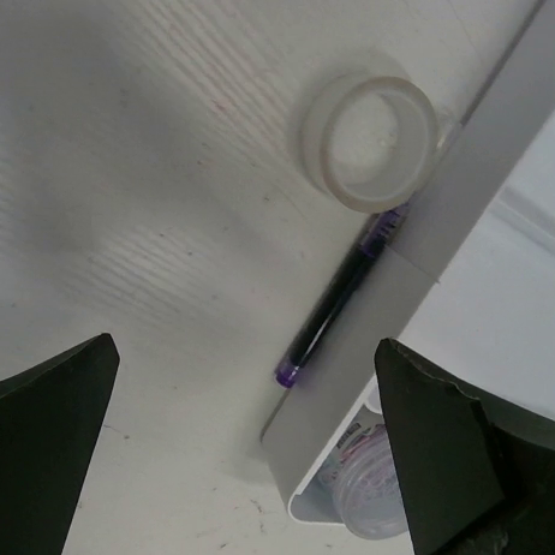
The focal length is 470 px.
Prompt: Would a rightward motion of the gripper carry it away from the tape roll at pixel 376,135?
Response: no

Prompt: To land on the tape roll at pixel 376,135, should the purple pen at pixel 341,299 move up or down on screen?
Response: up

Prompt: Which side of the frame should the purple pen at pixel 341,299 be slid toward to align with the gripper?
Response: left

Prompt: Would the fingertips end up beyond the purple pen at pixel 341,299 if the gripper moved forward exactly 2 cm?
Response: no

